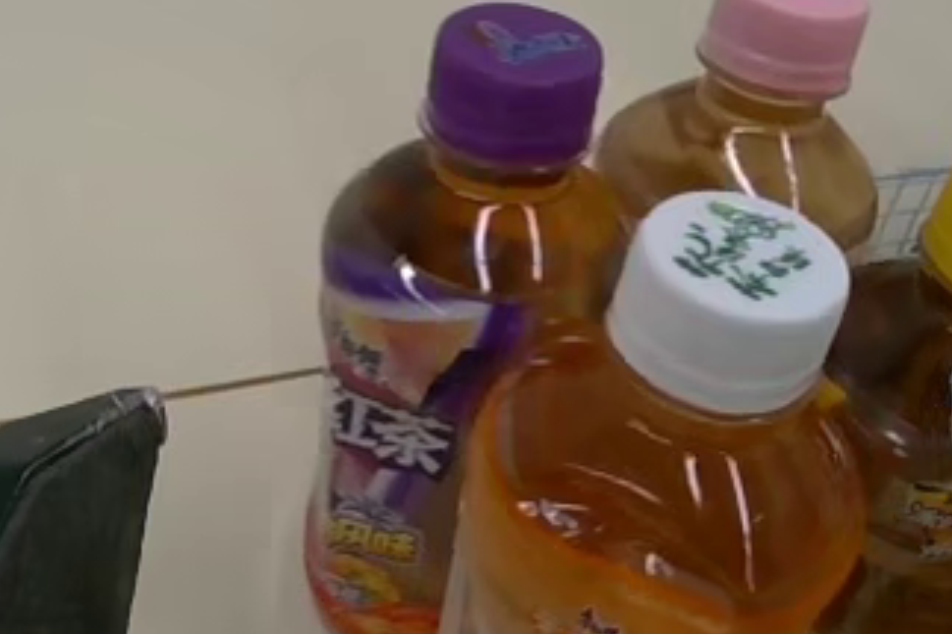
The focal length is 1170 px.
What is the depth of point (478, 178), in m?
0.20
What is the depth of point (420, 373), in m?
0.21
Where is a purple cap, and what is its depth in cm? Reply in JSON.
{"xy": [514, 78], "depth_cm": 18.6}
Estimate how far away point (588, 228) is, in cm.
20.9
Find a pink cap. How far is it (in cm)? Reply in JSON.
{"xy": [785, 33], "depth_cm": 21.7}
